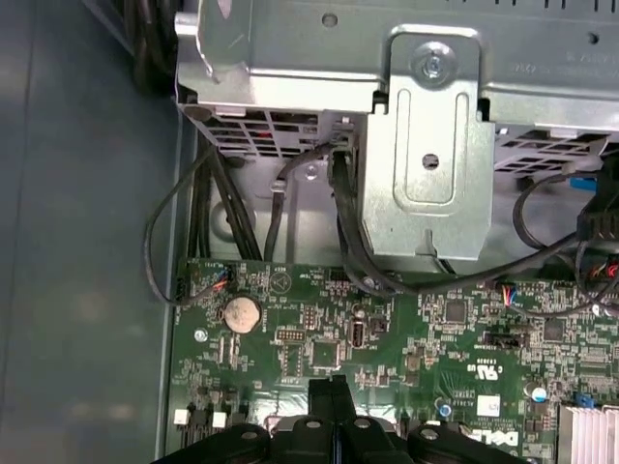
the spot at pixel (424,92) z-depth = 14.3 cm
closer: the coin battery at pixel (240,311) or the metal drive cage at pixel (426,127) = The metal drive cage
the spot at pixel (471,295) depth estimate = 22.2 cm
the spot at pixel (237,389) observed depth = 22.1 cm
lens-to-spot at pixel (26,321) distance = 10.7 cm
